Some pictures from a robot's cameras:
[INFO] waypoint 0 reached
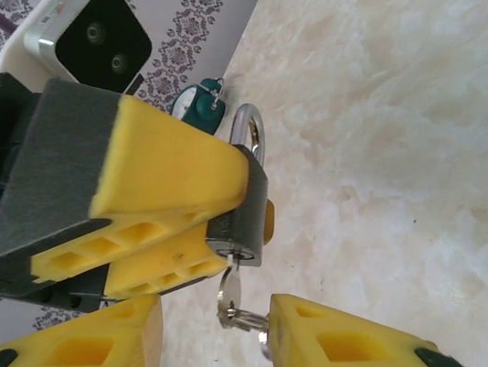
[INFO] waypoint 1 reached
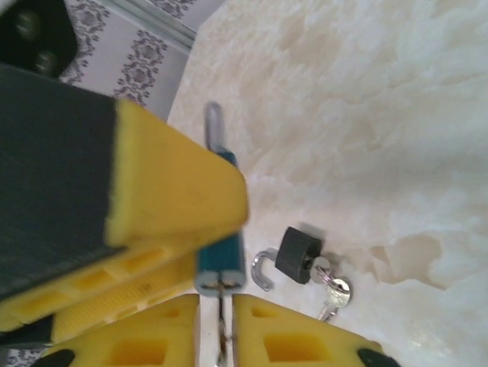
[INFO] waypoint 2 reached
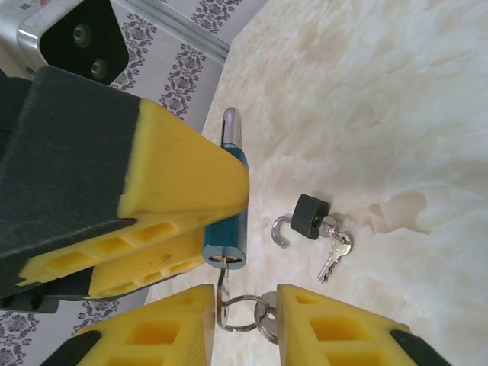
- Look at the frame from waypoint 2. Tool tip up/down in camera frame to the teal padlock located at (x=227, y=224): up
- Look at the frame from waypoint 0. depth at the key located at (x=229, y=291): 10.0 cm
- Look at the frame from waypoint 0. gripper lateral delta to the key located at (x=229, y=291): right by 0.4 cm
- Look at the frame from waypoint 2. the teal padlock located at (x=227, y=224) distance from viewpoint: 9.2 cm
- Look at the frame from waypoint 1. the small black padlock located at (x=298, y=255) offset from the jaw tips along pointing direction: 12.2 cm
